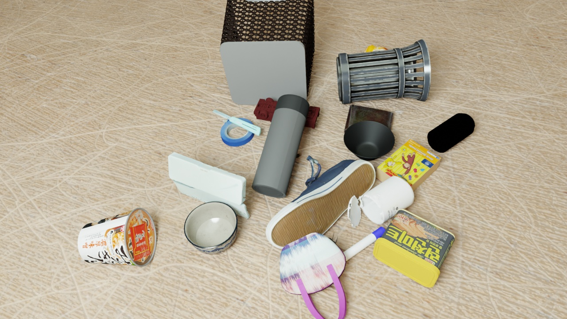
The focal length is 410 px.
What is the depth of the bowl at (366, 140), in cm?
101.9
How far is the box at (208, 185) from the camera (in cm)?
92.0
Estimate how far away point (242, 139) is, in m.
1.101
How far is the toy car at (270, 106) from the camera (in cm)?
110.2
